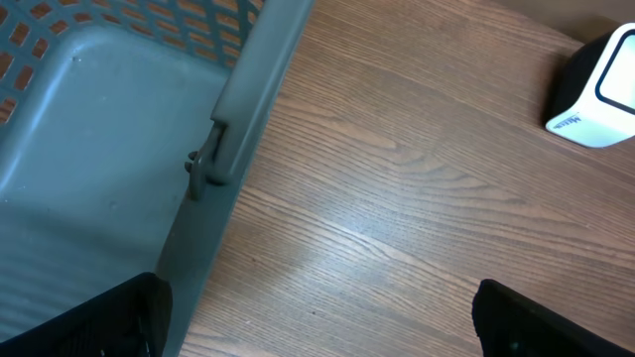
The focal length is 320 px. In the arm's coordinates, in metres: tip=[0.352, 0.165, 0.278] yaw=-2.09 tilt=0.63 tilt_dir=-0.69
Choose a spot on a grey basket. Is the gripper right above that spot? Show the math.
Grey basket: at (124, 68)
Where the gripper would land: (286, 247)
Gap right in the image ≈ -0.196 m
Gap up in the image ≈ 0.206 m
Image right, in the arm's axes = (cos(yaw), sin(yaw)) = (cos(-2.09), sin(-2.09)) = (-0.496, -0.868)
Image up, in the arm's axes = (-sin(yaw), cos(yaw)) = (0.868, -0.496)
Move = gap right · image right + gap up · image up = -0.196 · (-0.496, -0.868) + 0.206 · (0.868, -0.496) = (0.276, 0.068) m
Goal = tip + move = (0.352, 0.165) + (0.276, 0.068) = (0.628, 0.233) m
Length of the move = √(0.276² + 0.068²) = 0.284 m
Lined up (within 0.02 m)? 0.284 ≥ 0.02, so no
